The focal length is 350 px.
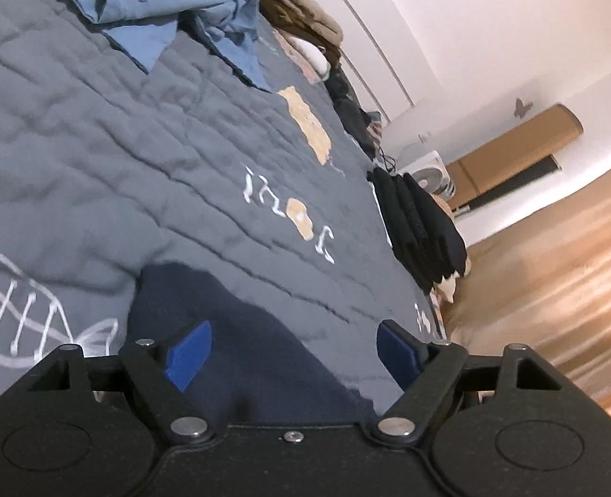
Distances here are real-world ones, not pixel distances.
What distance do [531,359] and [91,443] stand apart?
105mm

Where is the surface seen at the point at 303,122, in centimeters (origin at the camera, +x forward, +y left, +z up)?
(75.0, 0.3, 27.6)

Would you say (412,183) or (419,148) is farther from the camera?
(419,148)

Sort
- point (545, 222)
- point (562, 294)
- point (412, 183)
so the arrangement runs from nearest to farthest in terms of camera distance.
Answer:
point (412, 183) < point (562, 294) < point (545, 222)

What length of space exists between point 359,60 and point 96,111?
1.573 m

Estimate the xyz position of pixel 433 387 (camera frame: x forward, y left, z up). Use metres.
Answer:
(0.075, -0.030, -0.032)

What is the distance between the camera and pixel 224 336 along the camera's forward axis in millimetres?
210

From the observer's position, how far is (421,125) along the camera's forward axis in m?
1.894

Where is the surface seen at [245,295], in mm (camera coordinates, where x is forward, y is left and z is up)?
(294, 50, -40)

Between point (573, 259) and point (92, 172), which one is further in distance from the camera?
point (573, 259)

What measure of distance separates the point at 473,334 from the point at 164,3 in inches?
67.63

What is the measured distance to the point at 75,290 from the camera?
0.160 m

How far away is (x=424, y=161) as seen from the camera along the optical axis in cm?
174.2

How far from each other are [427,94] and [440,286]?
3.368 feet

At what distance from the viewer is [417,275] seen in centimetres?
94.9

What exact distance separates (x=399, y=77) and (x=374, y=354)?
1577 mm

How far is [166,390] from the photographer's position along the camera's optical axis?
71 millimetres

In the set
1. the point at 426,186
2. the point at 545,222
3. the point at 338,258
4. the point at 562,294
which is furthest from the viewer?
the point at 426,186

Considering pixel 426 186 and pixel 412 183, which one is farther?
pixel 426 186

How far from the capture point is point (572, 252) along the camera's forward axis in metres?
1.386

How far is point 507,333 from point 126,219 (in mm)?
1670

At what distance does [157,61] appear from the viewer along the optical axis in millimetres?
322

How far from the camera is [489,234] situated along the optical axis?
178.0cm
